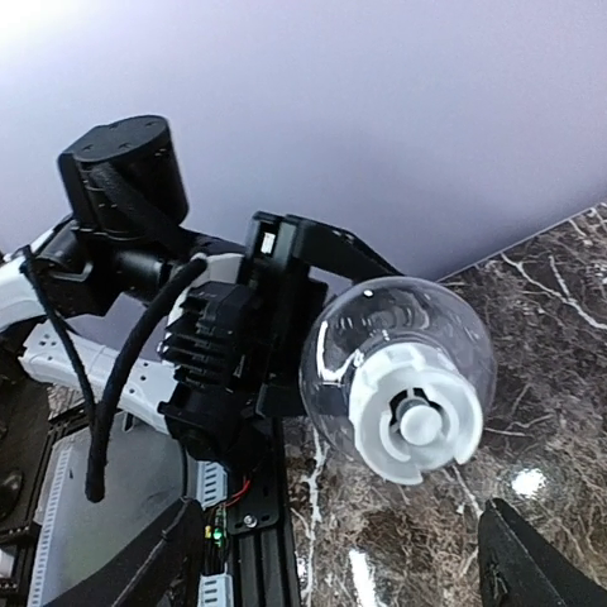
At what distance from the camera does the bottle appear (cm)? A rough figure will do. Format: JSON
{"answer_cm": 9}

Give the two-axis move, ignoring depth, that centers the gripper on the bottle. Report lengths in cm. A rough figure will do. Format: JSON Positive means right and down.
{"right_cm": 1, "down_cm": -3}

